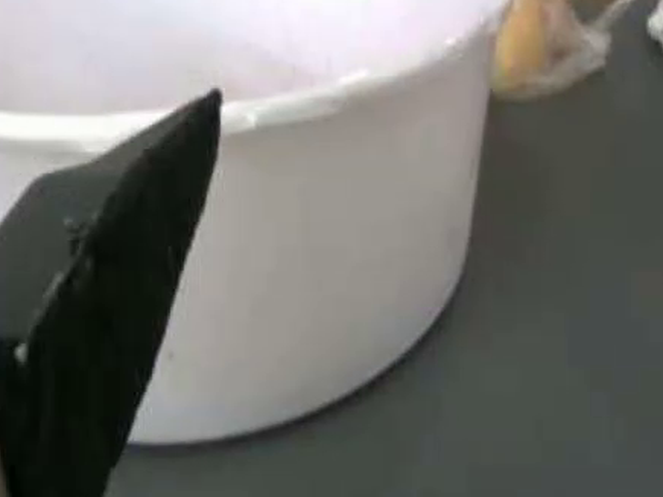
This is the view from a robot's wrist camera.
How far back from the lens is pixel (662,397)?
a: 13.6 centimetres b: 7.9 centimetres c: 23.4 centimetres d: 4.6 centimetres
c: 23.4 centimetres
What's the straight distance from pixel (643,373) over to pixel (415,289)?
a: 13.9 centimetres b: 2.7 centimetres c: 8.1 centimetres d: 4.7 centimetres
c: 8.1 centimetres
Of the two, pixel (393,468) and pixel (531,50), which one is farther back?
a: pixel (531,50) b: pixel (393,468)
a: pixel (531,50)
Say the depth of pixel (180,225).
a: 33.3 centimetres b: 19.7 centimetres c: 11.7 centimetres
c: 11.7 centimetres
